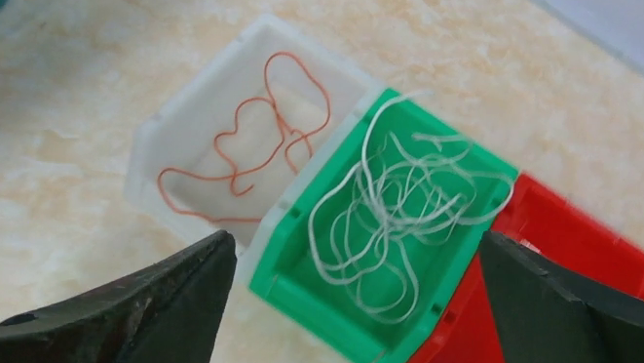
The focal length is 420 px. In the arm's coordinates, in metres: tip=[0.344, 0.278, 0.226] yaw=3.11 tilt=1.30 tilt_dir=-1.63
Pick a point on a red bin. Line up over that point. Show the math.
Red bin: pixel (581, 246)
Spot straight below the gripper: (334, 305)
Offset right in the image ~ 0.178 m
Offset up in the image ~ 0.041 m
Image right, in the arm's axes = (cos(yaw), sin(yaw)) = (cos(3.11), sin(3.11)) = (-1.000, 0.032)
Image up, in the arm's axes = (-sin(yaw), cos(yaw)) = (-0.032, -1.000)
Move = offset right * image right + offset up * image up = 0.178 * (-1.000, 0.032) + 0.041 * (-0.032, -1.000) = (-0.179, -0.035) m
Target = tip + move = (0.344, 0.278) + (-0.179, -0.035) = (0.165, 0.243) m
Distance to move = sqrt((-0.179)**2 + (-0.035)**2) = 0.182 m
Lined up before the move (within 0.02 m)? 0.182 >= 0.02, so no
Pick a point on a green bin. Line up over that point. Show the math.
Green bin: pixel (357, 236)
Spot straight below the gripper: (334, 305)
Offset right in the image ~ 0.019 m
Offset up in the image ~ 0.061 m
Image right, in the arm's axes = (cos(yaw), sin(yaw)) = (cos(3.11), sin(3.11)) = (-1.000, 0.032)
Image up, in the arm's axes = (-sin(yaw), cos(yaw)) = (-0.032, -1.000)
Move = offset right * image right + offset up * image up = 0.019 * (-1.000, 0.032) + 0.061 * (-0.032, -1.000) = (-0.021, -0.060) m
Target = tip + move = (0.344, 0.278) + (-0.021, -0.060) = (0.323, 0.218) m
Distance to move = sqrt((-0.021)**2 + (-0.060)**2) = 0.064 m
Lined up before the move (within 0.02 m)? 0.064 >= 0.02, so no
